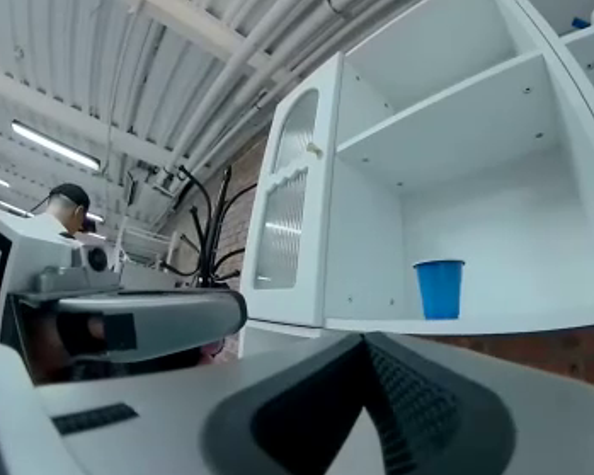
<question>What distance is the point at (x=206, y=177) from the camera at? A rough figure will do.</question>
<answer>294 centimetres.</answer>
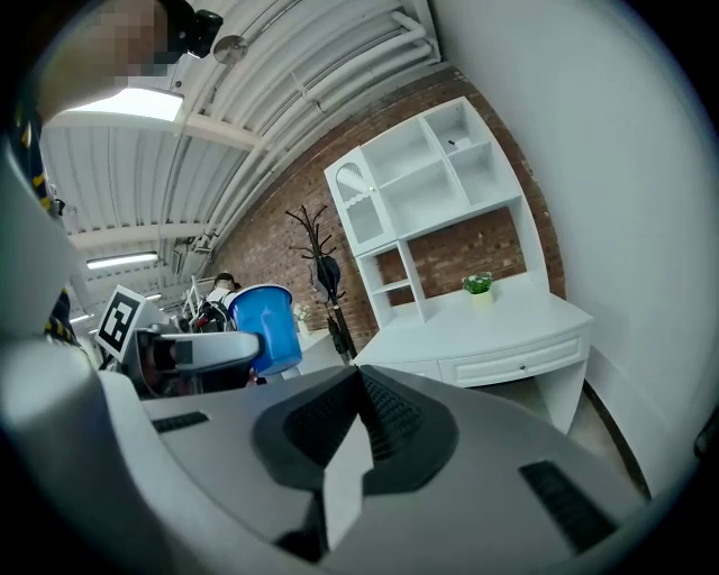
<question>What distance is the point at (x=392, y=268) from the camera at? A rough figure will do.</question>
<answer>130 centimetres.</answer>
